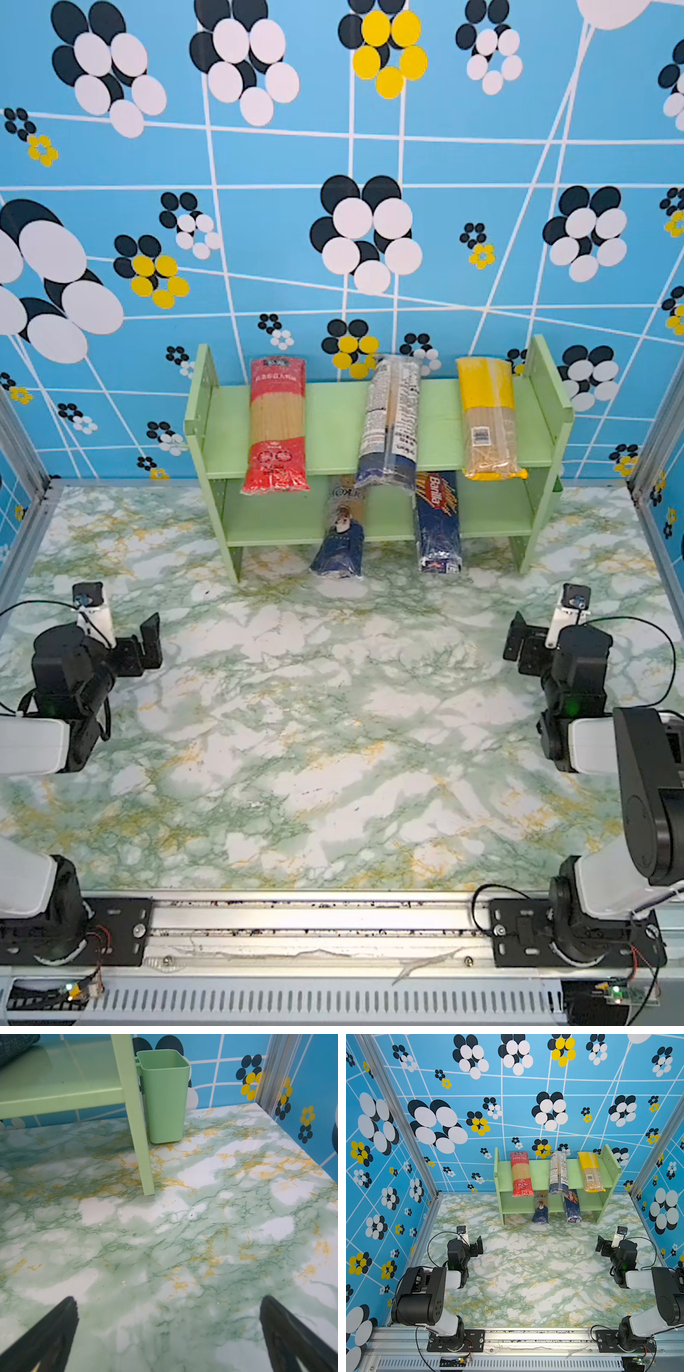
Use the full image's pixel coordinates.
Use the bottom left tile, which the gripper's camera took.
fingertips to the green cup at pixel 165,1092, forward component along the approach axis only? 213 mm
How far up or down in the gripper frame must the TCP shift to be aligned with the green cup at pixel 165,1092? Up: 92 mm
